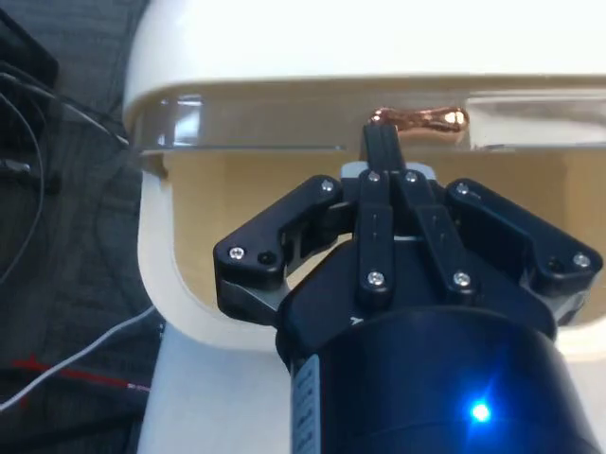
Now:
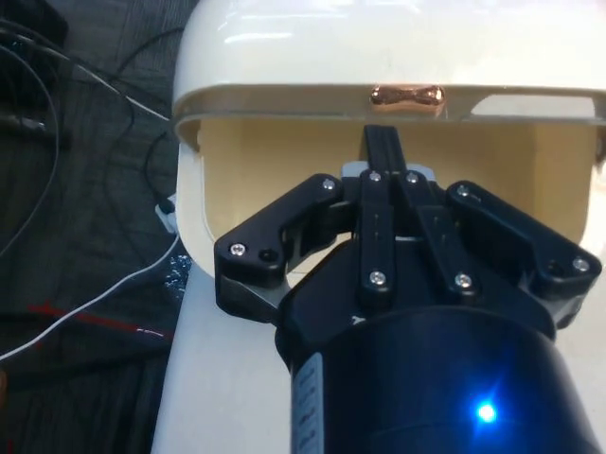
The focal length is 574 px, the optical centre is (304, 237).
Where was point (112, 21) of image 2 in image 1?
[104, 60]
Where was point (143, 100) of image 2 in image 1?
hidden
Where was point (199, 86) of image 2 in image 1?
[152, 84]
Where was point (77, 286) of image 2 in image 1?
[63, 338]
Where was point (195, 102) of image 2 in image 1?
[150, 108]
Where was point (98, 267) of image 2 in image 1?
[87, 317]
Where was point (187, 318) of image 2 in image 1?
[163, 381]
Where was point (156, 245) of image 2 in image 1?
hidden
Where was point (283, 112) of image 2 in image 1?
[263, 115]
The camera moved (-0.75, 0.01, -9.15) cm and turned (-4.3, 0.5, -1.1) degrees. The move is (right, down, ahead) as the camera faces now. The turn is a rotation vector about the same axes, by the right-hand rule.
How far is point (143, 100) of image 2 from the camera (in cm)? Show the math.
Same point in image 1: hidden, so can't triangulate
Depth by eye ≈ 146.0 cm
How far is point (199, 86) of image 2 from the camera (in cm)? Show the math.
Same point in image 1: (152, 84)
Lens distortion: small
With the camera's turn undone = (152, 84) rotated by (4.3, -0.5, 1.1) degrees = (146, 33)
Disparity in x = 146 - 199 = -53 px
Pixels from centre = 146 - 304 = -158 px
Depth = (focal length · move right - pixels from centre · move ahead) / disparity = (574 · (-0.75) - (-158) · (-9.15)) / (-53) = (-430.5 - 1445.7) / (-53) = -1876.2 / (-53) = 35.4 cm
